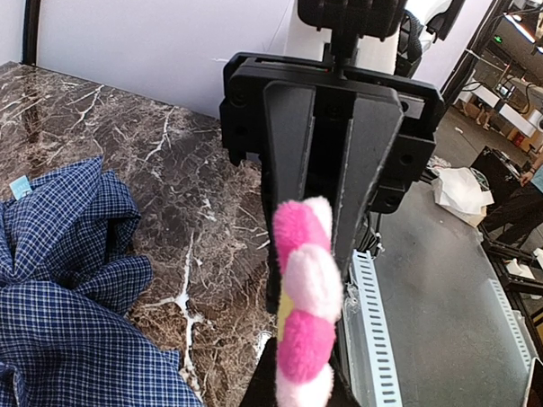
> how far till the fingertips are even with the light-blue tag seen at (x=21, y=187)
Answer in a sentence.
In the pointing direction, the distance still to close between the jaws and the light-blue tag seen at (x=21, y=187) is 0.135 metres.
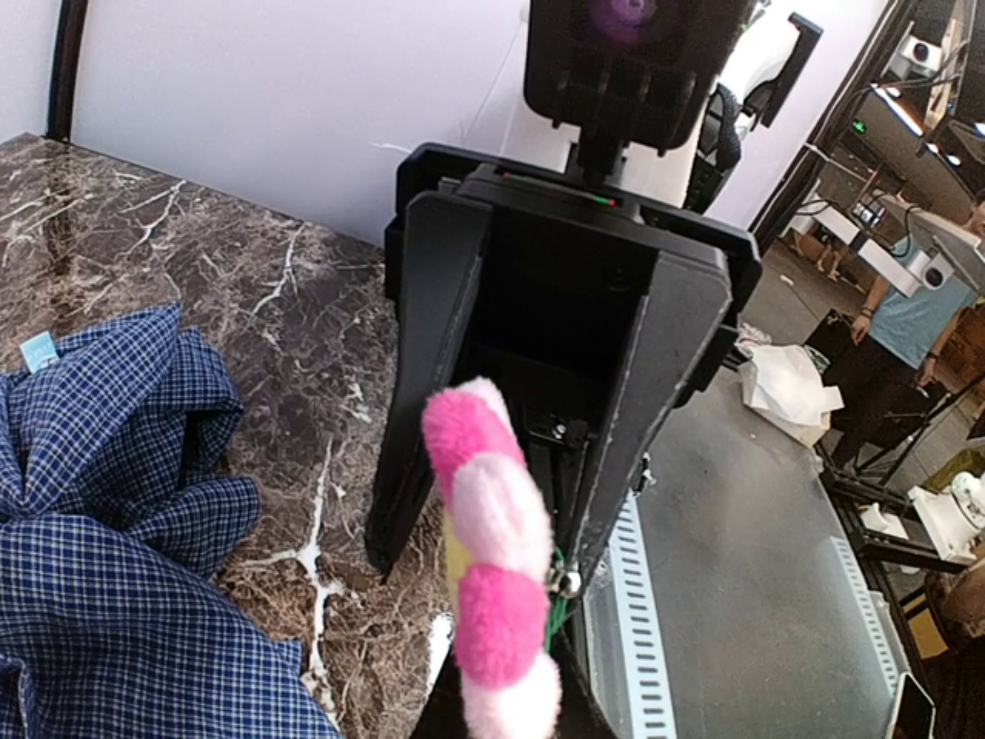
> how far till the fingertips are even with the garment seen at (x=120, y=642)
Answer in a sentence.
In the pointing direction, the distance still to close between the jaws and the garment seen at (x=120, y=642) is 0.043 metres.
